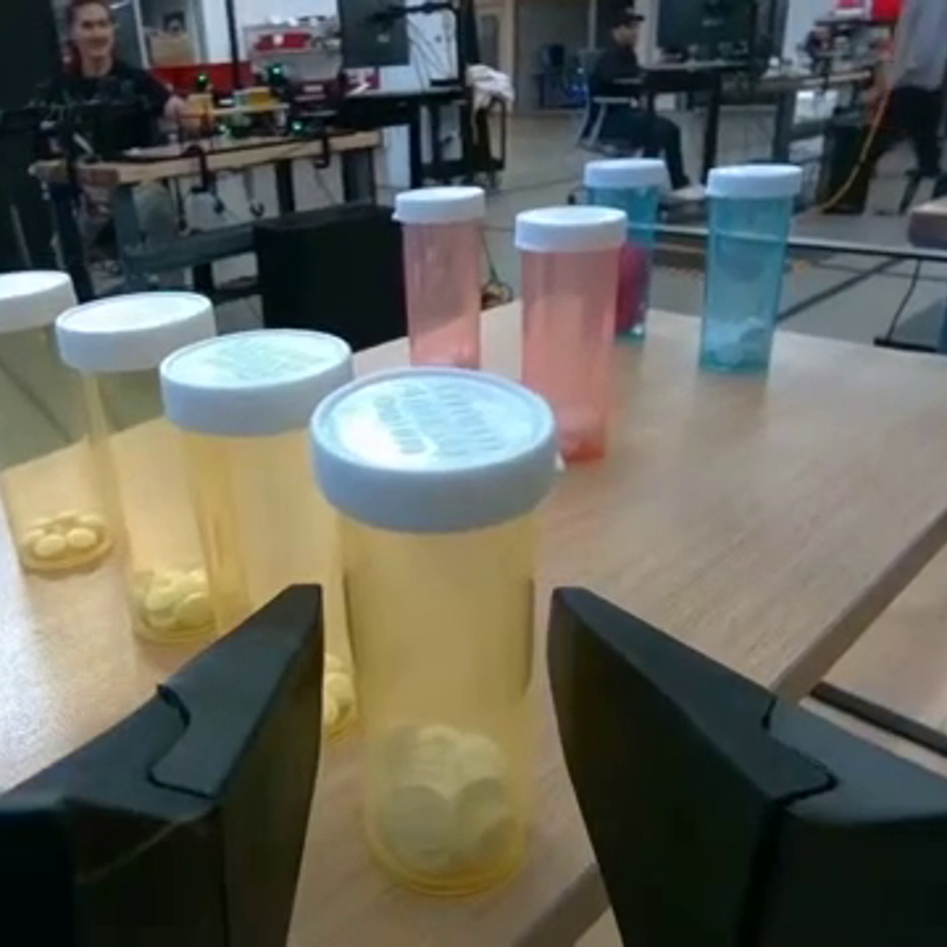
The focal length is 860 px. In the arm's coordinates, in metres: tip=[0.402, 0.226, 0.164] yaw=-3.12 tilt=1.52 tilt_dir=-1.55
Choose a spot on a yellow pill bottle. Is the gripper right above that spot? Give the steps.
Yellow pill bottle: pixel (432, 632)
Spot straight below the gripper: (452, 628)
Error right in the image ≈ -0.003 m
Error up in the image ≈ -0.017 m
Image right, in the arm's axes = (cos(yaw), sin(yaw)) = (cos(-3.12), sin(-3.12)) = (-1.000, -0.022)
Image up, in the arm's axes = (-sin(yaw), cos(yaw)) = (0.022, -1.000)
Move = error right · image right + error up · image up = -0.003 · (-1.000, -0.022) + (-0.017) · (0.022, -1.000) = (0.003, 0.017) m
Target = tip + move = (0.402, 0.226) + (0.003, 0.017) = (0.405, 0.243) m
Distance to move = √(0.003² + 0.017²) = 0.017 m
Lined up (within 0.02 m)? 0.017 < 0.02, so yes
